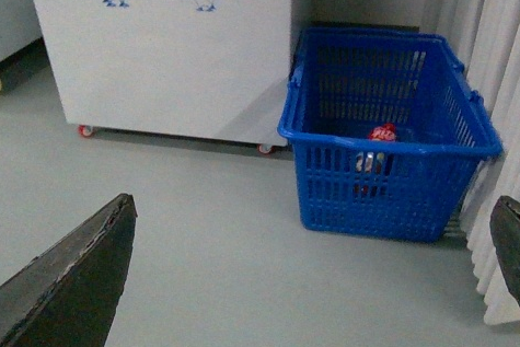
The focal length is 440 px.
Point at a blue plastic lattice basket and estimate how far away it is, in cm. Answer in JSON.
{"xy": [430, 111], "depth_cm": 95.4}
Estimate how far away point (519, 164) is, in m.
0.599
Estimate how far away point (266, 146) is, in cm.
97.8
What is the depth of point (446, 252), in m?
0.792
